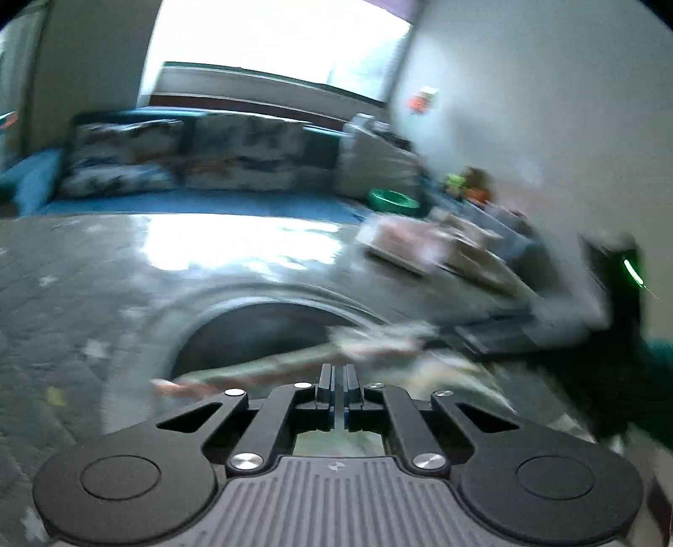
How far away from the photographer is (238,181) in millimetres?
1537

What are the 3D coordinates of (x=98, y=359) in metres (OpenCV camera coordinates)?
(-0.202, 0.054, 0.201)

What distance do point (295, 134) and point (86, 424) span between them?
5.730ft

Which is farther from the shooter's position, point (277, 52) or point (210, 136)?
point (277, 52)

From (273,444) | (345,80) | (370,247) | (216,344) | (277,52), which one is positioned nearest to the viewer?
(273,444)

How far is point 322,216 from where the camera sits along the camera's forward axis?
1.475 m

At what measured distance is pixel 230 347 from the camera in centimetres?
26.6

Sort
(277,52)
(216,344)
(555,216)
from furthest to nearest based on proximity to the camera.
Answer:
1. (277,52)
2. (555,216)
3. (216,344)

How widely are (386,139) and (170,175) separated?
136.0 cm

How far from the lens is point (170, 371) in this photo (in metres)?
0.223

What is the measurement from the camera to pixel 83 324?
0.220 m

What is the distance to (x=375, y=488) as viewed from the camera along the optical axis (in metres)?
0.050

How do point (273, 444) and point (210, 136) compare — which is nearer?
point (273, 444)

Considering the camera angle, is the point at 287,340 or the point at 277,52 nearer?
the point at 287,340

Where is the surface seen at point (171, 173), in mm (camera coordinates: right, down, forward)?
(-839, -614, 1323)

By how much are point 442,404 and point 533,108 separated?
1.906 meters

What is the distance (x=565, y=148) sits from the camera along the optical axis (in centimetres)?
114.3

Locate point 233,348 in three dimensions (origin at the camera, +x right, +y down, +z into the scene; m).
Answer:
(-0.094, 0.048, 0.266)

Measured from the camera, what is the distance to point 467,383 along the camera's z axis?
305 mm

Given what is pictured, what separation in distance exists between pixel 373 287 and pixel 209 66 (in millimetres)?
2407

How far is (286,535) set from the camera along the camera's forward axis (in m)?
0.036

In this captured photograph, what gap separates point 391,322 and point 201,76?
2.383 m

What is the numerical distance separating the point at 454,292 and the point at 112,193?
4.840 feet
